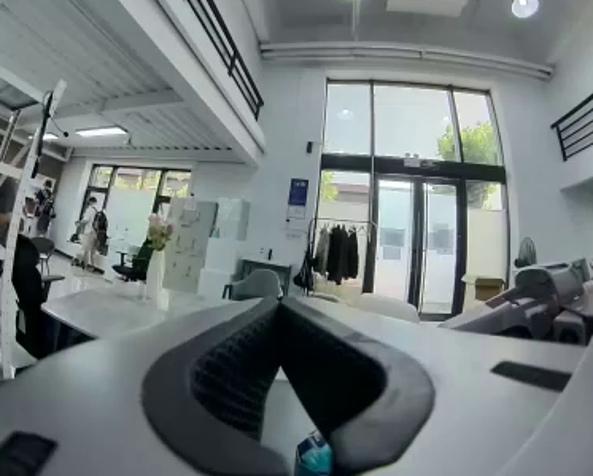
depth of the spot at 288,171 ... 401.9 cm.
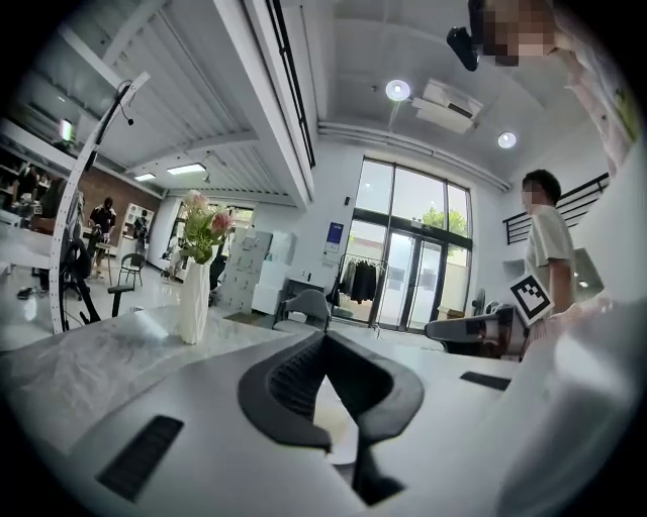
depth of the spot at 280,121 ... 140.6 cm.
